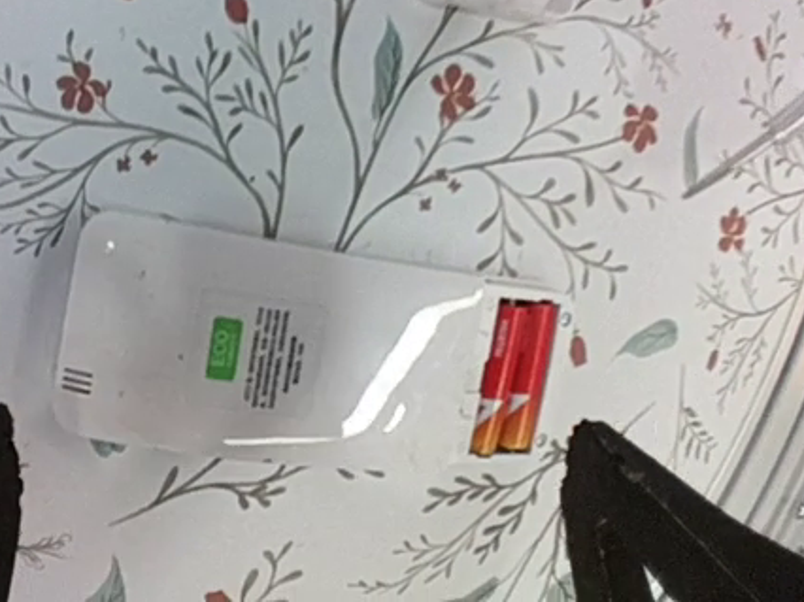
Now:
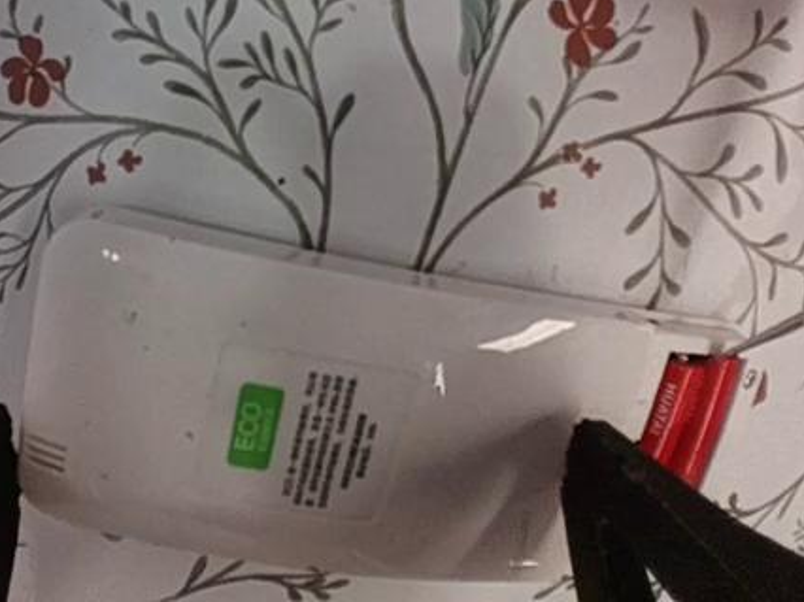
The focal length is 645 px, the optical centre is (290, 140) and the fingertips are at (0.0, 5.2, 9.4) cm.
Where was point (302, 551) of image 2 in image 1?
[258, 445]
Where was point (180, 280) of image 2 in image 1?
[177, 247]
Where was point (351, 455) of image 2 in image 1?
[289, 367]
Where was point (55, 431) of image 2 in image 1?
[84, 362]
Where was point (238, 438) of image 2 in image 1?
[213, 357]
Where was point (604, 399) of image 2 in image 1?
[458, 329]
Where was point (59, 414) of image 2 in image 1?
[87, 348]
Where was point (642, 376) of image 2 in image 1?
[482, 313]
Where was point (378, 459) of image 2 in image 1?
[306, 370]
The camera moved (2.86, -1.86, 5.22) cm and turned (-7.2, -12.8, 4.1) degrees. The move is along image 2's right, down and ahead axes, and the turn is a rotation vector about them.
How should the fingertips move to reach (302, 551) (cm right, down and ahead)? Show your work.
Match in image 1: (258, 445)
Lens distortion: too large to triangulate
Depth by eye ~ 9.4 cm
Right of the camera ~ 0.2 cm
Down from the camera ~ 7.0 cm
From the fingertips = (right, down, depth) - fingertips = (0.2, 7.0, 9.4) - (0.0, 5.2, 9.4) = (0.2, 1.8, 0.0) cm
Is that point where the fingertips would close? maybe
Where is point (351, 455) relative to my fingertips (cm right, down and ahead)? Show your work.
Match in image 1: (289, 367)
Lens distortion: too large to triangulate
Depth by eye ~ 9.4 cm
Right of the camera ~ 1.0 cm
Down from the camera ~ 5.0 cm
From the fingertips = (right, down, depth) - fingertips = (1.0, 5.0, 9.4) - (0.0, 5.2, 9.4) = (1.0, -0.2, 0.0) cm
Is that point where the fingertips would close? yes
